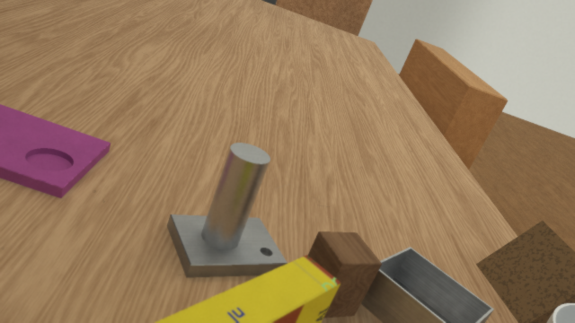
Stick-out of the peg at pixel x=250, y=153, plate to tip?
6.4 cm

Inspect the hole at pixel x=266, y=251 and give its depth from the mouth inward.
0.4 cm

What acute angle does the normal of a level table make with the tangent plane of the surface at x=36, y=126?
90 degrees

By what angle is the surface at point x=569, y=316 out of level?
83 degrees

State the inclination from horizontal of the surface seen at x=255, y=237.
0 degrees

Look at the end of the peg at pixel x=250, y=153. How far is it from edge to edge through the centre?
2.5 cm

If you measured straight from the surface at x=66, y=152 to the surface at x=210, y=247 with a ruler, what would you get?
12.9 cm

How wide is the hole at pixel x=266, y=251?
0.9 cm

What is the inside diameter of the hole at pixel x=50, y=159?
3.0 cm

